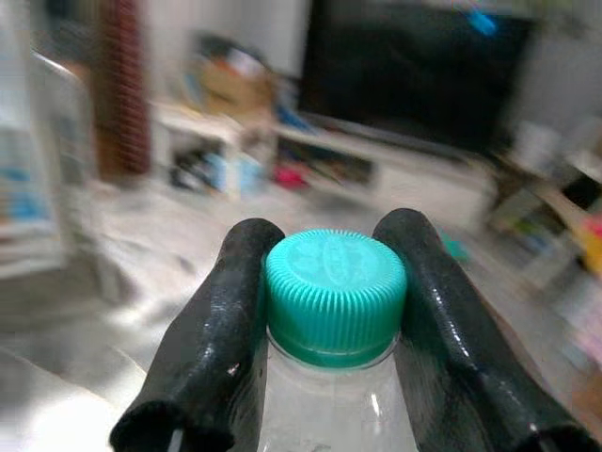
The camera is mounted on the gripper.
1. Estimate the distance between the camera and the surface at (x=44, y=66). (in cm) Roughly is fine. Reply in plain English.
Looks like 82 cm.
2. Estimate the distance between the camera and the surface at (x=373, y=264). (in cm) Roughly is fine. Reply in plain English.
Looks like 8 cm.
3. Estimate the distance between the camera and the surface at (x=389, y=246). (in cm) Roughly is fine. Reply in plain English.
Looks like 9 cm.
